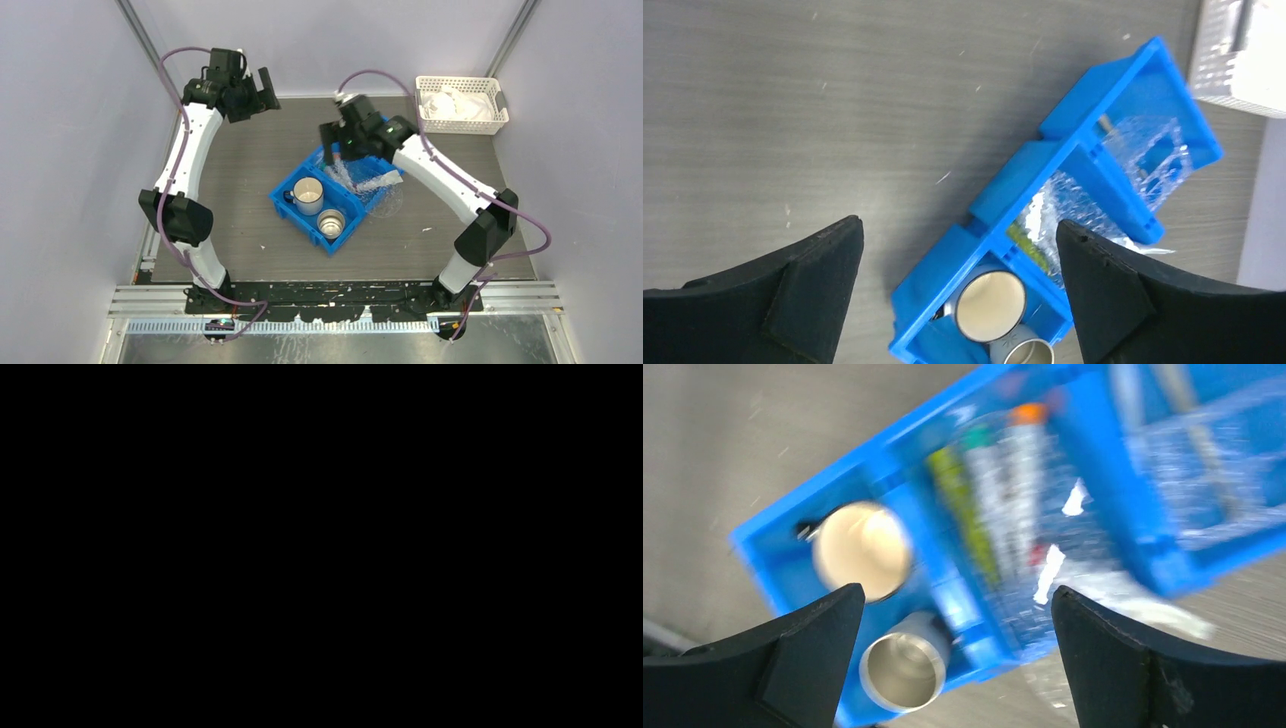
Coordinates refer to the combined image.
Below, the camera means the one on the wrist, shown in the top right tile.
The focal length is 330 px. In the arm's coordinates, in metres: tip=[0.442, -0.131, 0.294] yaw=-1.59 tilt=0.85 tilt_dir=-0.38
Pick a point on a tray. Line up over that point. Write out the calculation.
Tray: pixel (1153, 148)
Spot straight below the gripper: (878, 180)
Error right in the picture: about 0.368 m
Error up in the picture: about 0.041 m
Picture right, in the arm's axes = (cos(yaw), sin(yaw)) = (cos(-1.59), sin(-1.59)) = (-0.019, -1.000)
Picture up, in the arm's axes = (-sin(yaw), cos(yaw)) = (1.000, -0.019)
Move = error right * picture right + error up * picture up = 0.368 * (-0.019, -1.000) + 0.041 * (1.000, -0.019) = (0.034, -0.369) m
New position = tip + move = (0.442, -0.131) + (0.034, -0.369) = (0.476, -0.500) m
Distance to move = sqrt(0.034^2 + (-0.369)^2) = 0.371 m
Lined up before the move (within 0.02 m)? 0.371 >= 0.02, so no
